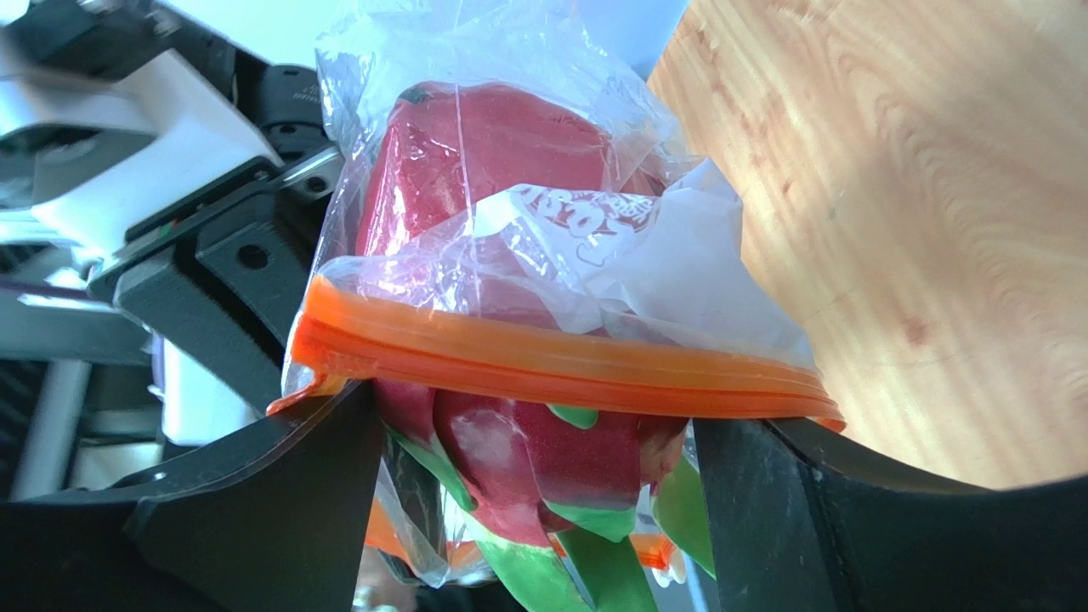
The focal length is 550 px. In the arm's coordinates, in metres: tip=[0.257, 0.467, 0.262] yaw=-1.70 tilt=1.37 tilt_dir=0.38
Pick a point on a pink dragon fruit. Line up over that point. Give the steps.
Pink dragon fruit: pixel (510, 166)
Going straight down, the gripper lands at: (1049, 369)
Gap right in the picture: about 0.035 m (as if seen from straight overhead; perspective puts the point's pixel left of the landing spot)
Gap up in the picture: about 0.041 m
Picture right, in the arm's axes = (cos(yaw), sin(yaw)) = (cos(-1.70), sin(-1.70)) = (-0.129, -0.992)
Picture up, in the arm's axes = (-sin(yaw), cos(yaw)) = (0.992, -0.129)
Move = gap right * picture right + gap up * picture up = 0.035 * (-0.129, -0.992) + 0.041 * (0.992, -0.129) = (0.036, -0.040) m
New position = tip + move = (0.257, 0.467) + (0.036, -0.040) = (0.293, 0.427) m
Length of the move = sqrt(0.036^2 + (-0.040)^2) = 0.054 m
Lined up to begin with (within 0.02 m)? 0.054 >= 0.02, so no
